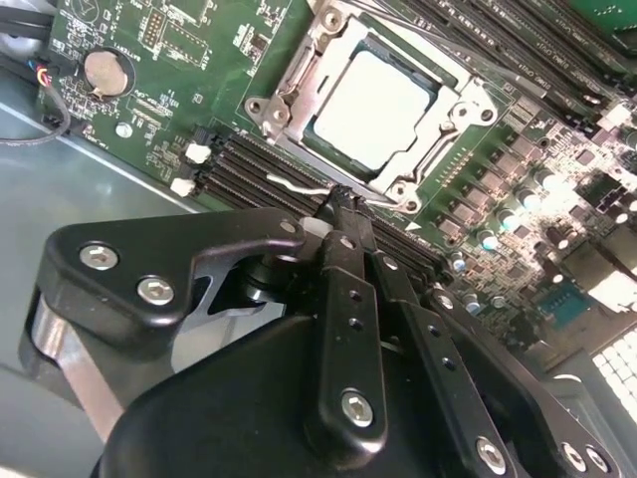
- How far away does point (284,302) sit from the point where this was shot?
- 4.4 in
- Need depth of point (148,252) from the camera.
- 3.0 in
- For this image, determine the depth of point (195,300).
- 3.6 in
